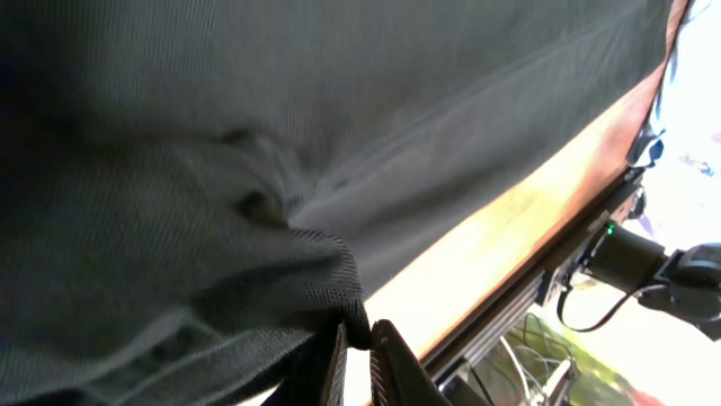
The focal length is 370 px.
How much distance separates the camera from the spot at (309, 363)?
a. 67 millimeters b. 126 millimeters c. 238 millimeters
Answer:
a
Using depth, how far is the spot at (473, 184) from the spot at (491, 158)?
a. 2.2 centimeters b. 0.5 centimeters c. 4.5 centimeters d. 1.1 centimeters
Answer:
a
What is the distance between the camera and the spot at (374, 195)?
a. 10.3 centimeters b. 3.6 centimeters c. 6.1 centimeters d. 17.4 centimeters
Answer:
d
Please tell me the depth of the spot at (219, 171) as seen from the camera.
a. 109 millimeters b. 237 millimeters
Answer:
a
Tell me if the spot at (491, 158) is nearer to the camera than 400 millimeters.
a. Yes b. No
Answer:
a
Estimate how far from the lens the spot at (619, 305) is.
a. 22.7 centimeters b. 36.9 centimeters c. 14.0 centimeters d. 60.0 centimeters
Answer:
b
